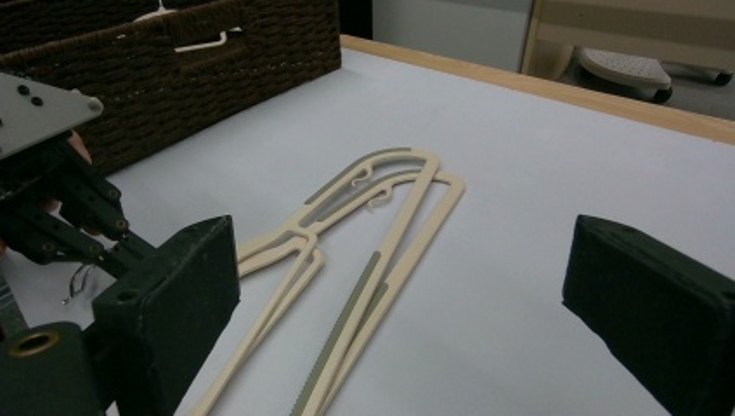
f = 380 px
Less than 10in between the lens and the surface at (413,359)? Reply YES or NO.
YES
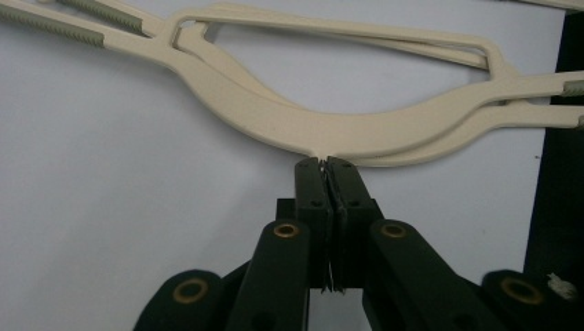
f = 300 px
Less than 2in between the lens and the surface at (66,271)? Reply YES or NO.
NO
